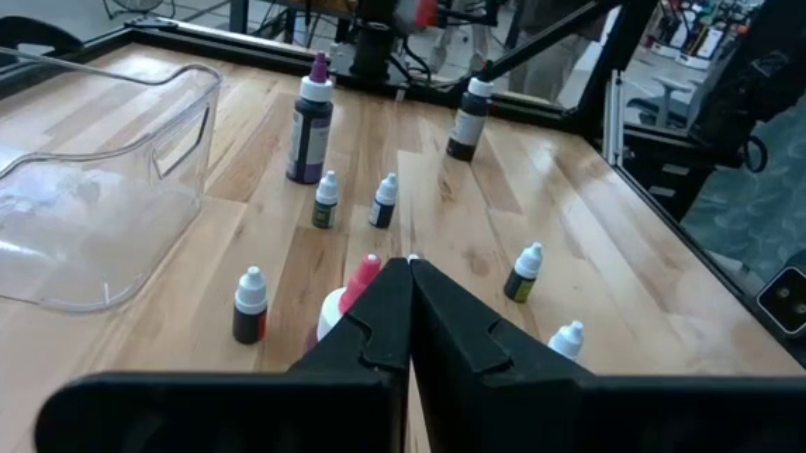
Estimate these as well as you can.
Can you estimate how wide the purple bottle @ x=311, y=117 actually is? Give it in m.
0.031 metres
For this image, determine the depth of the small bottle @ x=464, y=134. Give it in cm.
54.0 centimetres
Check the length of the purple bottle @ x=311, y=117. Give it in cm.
11.7 centimetres
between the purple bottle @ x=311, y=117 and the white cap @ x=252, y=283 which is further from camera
The purple bottle
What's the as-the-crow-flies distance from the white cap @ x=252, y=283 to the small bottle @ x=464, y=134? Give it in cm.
36.3 centimetres
